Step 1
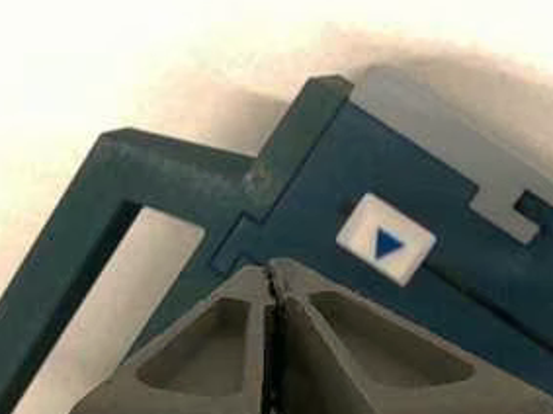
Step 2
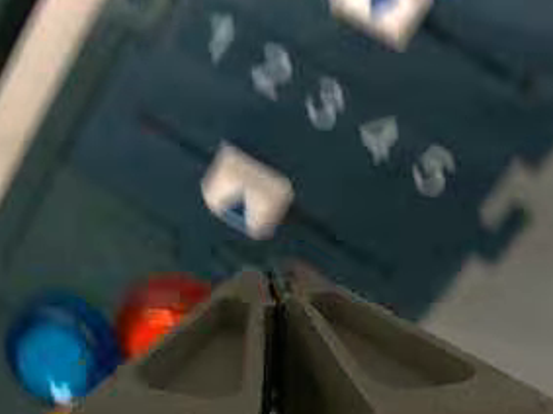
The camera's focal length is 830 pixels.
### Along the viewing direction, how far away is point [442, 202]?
The camera is 0.213m from point [442, 202].

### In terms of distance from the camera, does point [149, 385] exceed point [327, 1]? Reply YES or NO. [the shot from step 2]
NO.

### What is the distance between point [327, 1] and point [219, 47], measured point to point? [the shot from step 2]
About 0.029m, straight-line.

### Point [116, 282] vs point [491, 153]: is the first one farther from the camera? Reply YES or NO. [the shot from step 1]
YES.

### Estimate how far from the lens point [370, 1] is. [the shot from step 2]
It's about 0.196m away.

